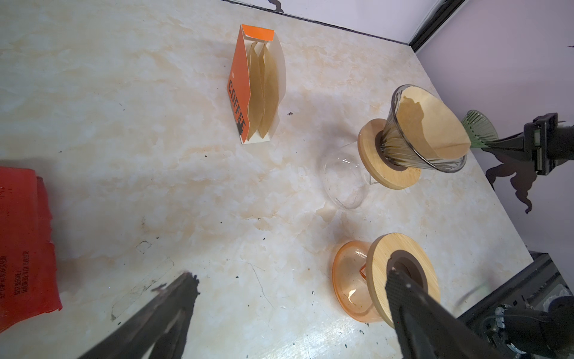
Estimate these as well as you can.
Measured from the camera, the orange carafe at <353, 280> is 31 centimeters away.
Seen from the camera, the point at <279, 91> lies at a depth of 31 centimeters.
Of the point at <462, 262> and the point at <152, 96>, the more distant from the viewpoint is the point at <462, 262>.
